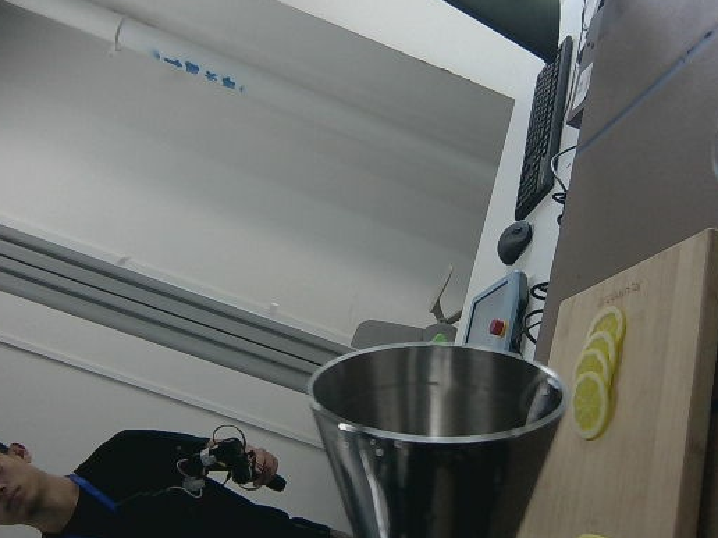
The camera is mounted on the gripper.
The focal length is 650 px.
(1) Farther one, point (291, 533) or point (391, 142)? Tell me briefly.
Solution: point (391, 142)
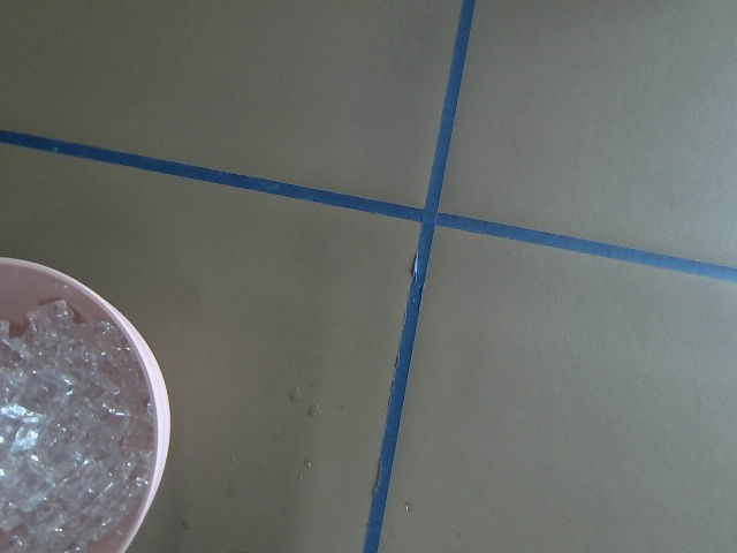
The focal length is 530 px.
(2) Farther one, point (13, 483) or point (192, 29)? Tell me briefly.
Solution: point (192, 29)
